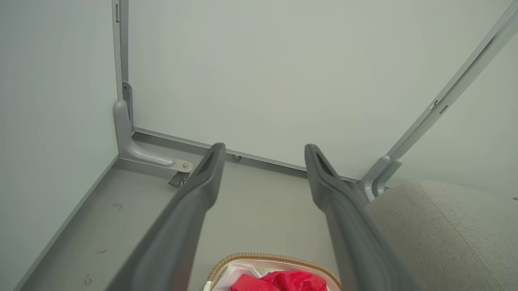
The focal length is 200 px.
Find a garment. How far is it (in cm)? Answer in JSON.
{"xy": [285, 280], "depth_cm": 40.1}
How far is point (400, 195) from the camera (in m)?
0.525
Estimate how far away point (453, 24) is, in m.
0.511
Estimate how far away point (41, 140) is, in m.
0.286
